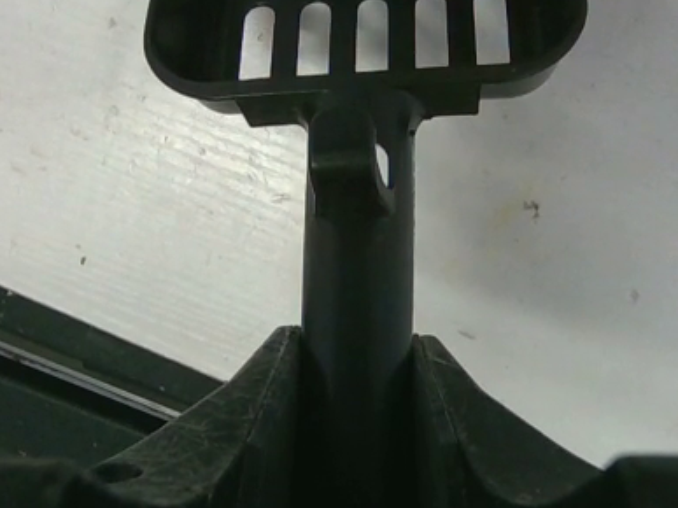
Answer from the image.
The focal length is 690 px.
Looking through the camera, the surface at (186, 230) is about 24.4 cm away.
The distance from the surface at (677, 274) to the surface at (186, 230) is 16.7 cm.
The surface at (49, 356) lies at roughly 27.2 cm from the camera.
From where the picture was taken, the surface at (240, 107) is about 15.7 cm away.
